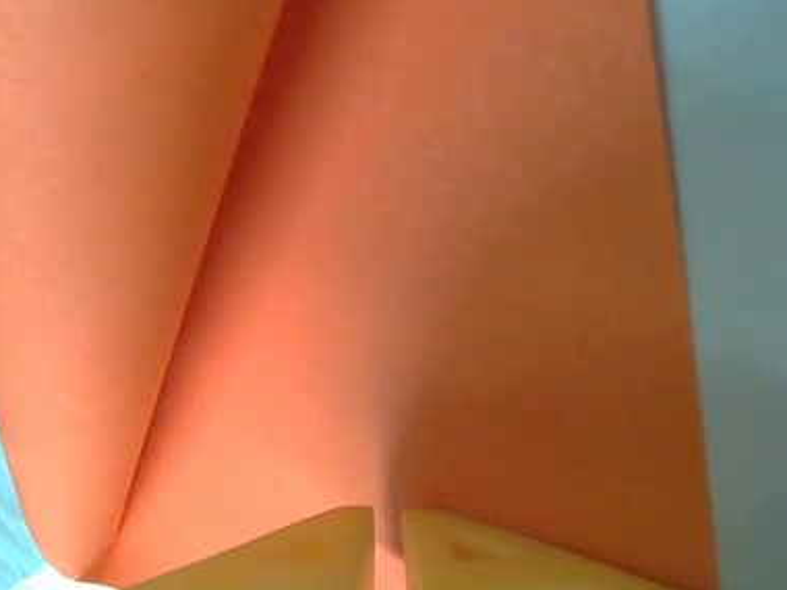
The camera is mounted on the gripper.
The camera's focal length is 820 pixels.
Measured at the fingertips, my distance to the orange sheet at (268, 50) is 5.8 cm.
